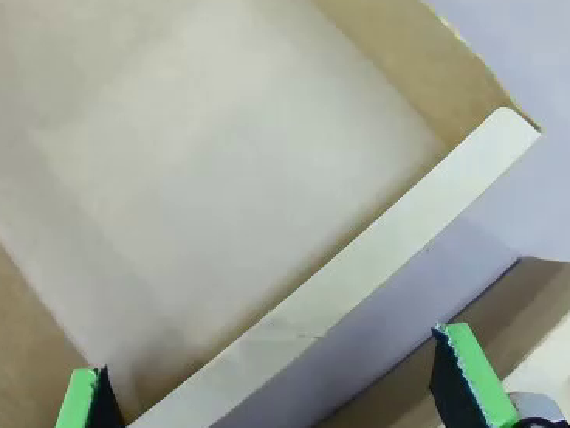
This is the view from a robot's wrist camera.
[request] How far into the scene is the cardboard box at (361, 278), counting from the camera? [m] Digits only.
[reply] 0.156
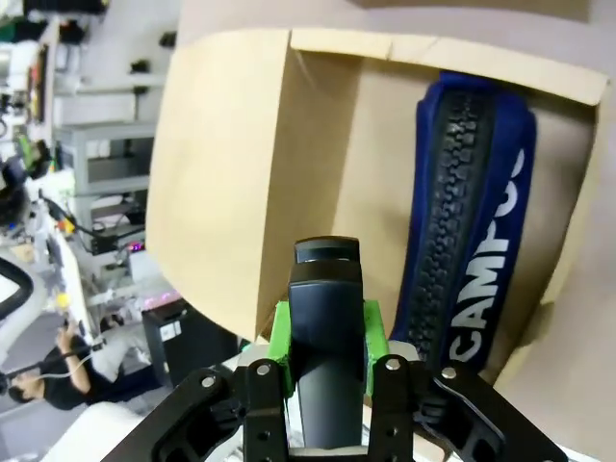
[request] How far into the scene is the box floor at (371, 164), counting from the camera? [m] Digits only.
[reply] 0.269
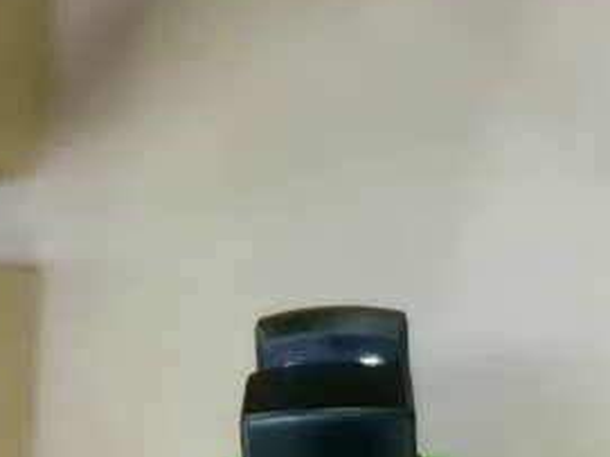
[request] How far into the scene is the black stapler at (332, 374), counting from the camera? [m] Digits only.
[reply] 0.132
